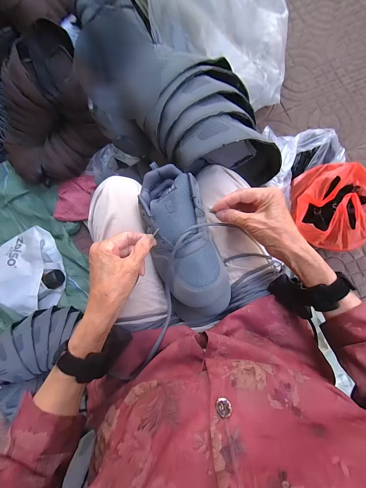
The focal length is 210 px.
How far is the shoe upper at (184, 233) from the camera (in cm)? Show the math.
Endpoints: (155, 164), (208, 320)
True span ≈ 27.4 cm
Span in the image = sqrt((208 - 155)^2 + (320 - 164)^2) = 165 px
Depth = focal length * true span / span in the image = 210 * 27.4 / 165 = 34.9 cm
